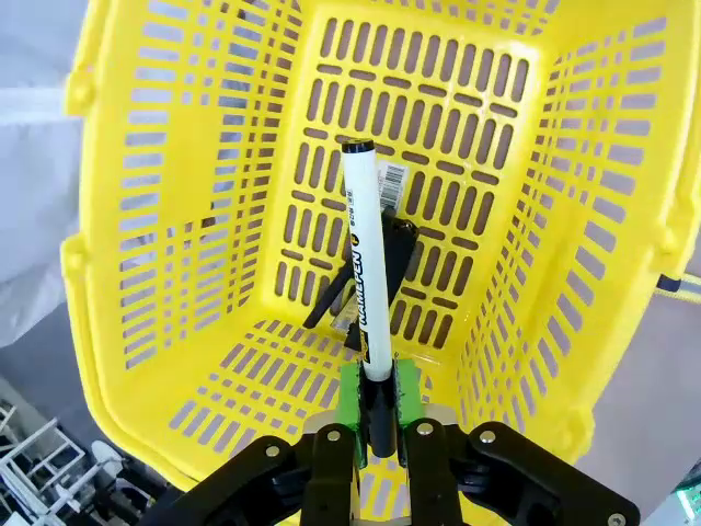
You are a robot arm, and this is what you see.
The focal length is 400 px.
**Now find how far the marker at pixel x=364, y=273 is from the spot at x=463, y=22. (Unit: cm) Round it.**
23 cm

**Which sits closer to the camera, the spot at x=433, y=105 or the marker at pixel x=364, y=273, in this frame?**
the marker at pixel x=364, y=273

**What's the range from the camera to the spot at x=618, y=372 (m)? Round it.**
0.30 m

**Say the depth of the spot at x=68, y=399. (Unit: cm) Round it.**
230 cm

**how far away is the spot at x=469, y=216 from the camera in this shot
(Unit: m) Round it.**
0.30 m

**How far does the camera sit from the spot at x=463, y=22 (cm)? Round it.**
24 cm

